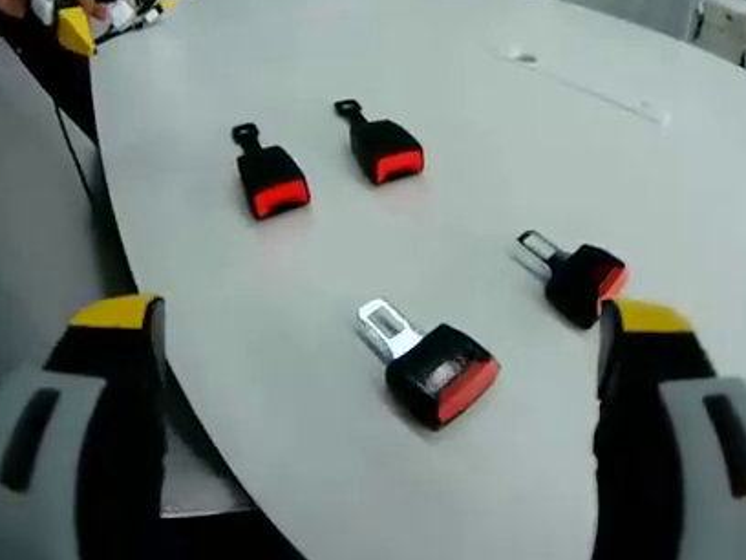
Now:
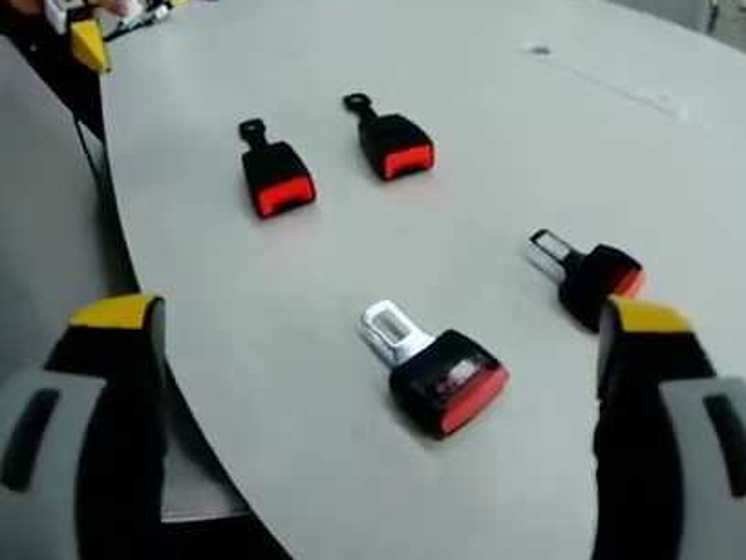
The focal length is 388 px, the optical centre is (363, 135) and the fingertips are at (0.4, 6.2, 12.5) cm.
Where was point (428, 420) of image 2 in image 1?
[424, 410]
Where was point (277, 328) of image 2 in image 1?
[275, 326]
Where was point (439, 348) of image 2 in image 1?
[433, 342]
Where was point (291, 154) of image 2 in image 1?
[285, 158]
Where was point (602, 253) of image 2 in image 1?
[586, 252]
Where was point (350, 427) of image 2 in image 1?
[348, 422]
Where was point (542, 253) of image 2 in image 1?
[528, 253]
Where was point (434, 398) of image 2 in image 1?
[429, 389]
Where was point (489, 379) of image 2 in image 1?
[481, 371]
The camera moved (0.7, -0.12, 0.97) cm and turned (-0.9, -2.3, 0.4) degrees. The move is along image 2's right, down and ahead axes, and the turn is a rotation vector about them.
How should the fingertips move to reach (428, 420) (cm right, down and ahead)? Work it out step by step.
In image 1: (424, 410)
Lens distortion: too large to triangulate
Estimated depth ≈ 15.2 cm
Right of the camera ≈ 3.2 cm
Down from the camera ≈ 14.1 cm
Offset = (right, down, depth) - fingertips = (3.2, 14.1, 15.2) - (0.4, 6.2, 12.5) = (2.8, 7.9, 2.7) cm
Between the fingers? no
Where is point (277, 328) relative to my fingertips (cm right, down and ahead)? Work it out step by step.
In image 1: (275, 326)
Lens distortion: large, but it has little effect on this depth
With the camera's turn undone = (275, 326) rotated by (0.9, 2.3, -0.4) degrees = (293, 318)
Disparity in x = 293 - 277 = 16 px
Pixels from centre = 293 - 363 = -70 px
Depth = (focal length · move right - pixels from centre · move ahead) / disparity = (388 · 0.7 - (-70) · 0.97) / 16 = (271.6 - (-67.9)) / 16 = 339.5 / 16 = 21.2 cm
Right of the camera ≈ -5.3 cm
Down from the camera ≈ 11.8 cm
Offset = (right, down, depth) - fingertips = (-5.3, 11.8, 21.2) - (0.4, 6.2, 12.5) = (-5.7, 5.6, 8.7) cm
Between the fingers? no
